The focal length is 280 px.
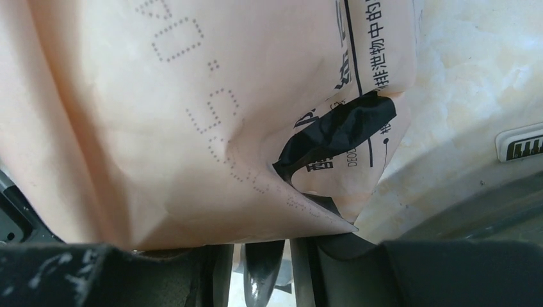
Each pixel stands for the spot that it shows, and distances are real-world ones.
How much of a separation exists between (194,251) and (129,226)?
0.066 ft

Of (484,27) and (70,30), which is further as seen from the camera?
(484,27)

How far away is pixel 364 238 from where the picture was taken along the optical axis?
22.6 cm

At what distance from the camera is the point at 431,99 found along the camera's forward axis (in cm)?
19.6

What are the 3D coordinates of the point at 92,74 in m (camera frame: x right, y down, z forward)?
(-0.039, -0.018, 0.060)

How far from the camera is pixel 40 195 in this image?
0.068 meters

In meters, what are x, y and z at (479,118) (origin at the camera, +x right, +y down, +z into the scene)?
(0.147, -0.026, 0.193)

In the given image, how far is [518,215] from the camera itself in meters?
0.143

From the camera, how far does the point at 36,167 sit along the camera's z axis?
0.065 m

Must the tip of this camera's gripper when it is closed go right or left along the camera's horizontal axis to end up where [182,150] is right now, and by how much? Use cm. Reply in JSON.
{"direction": "left", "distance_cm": 1.7}

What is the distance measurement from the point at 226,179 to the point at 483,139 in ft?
0.678

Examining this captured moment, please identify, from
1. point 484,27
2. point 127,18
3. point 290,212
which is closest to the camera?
point 127,18

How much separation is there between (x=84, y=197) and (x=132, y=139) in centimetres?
2.1

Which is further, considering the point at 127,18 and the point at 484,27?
the point at 484,27

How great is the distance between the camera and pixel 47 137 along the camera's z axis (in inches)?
2.47

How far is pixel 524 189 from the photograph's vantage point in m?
0.178

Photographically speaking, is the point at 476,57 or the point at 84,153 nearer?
the point at 84,153

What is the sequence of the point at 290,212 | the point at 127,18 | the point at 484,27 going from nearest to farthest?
the point at 127,18, the point at 290,212, the point at 484,27

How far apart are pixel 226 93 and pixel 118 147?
0.097ft

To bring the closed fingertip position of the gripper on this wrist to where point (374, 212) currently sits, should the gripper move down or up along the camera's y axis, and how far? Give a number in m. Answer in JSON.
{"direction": "down", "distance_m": 0.025}

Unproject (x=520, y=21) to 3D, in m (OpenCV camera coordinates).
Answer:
(0.160, -0.086, 0.177)

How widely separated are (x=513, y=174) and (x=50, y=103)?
26.1 cm

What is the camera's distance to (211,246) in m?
0.078

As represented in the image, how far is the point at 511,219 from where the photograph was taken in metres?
0.143

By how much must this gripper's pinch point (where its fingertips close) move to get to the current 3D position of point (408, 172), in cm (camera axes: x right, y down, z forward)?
(10.8, -0.8, 6.0)

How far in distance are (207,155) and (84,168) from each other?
0.104 feet

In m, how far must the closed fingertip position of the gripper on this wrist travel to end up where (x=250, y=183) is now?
0.079
